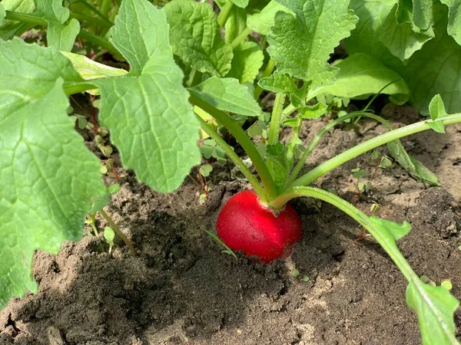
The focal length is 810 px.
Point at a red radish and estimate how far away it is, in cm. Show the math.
Location: (257, 228)
Edges: (219, 215), (296, 241)
Apparent size = sqrt((296 - 219)**2 + (241 - 215)**2) = 81 px
Actual size ~ 3.7 cm
Distance from the camera = focal length * actual size / apparent size = 810 * 3.7 / 81 = 37.0 cm
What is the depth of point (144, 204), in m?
0.394
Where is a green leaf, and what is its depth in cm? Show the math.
Location: (364, 79)
Edges: (309, 94), (404, 82)
Apparent size = sqrt((404 - 309)**2 + (94 - 82)**2) = 96 px
Actual size ~ 5.0 cm
Distance from the camera = focal length * actual size / apparent size = 810 * 5.0 / 96 = 42.2 cm
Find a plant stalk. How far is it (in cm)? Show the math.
Location: (44, 23)
Edges: (6, 12), (118, 52)
Apparent size = sqrt((118 - 6)**2 + (52 - 12)**2) = 119 px
Actual size ~ 6.0 cm
Distance from the camera = focal length * actual size / apparent size = 810 * 6.0 / 119 = 40.8 cm
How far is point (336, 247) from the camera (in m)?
0.376
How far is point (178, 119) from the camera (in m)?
0.293
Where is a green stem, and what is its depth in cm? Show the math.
Location: (355, 216)
Edges: (295, 187), (419, 280)
Apparent size = sqrt((419 - 295)**2 + (280 - 187)**2) = 155 px
Actual size ~ 6.2 cm
Distance from the camera = focal length * actual size / apparent size = 810 * 6.2 / 155 = 32.4 cm
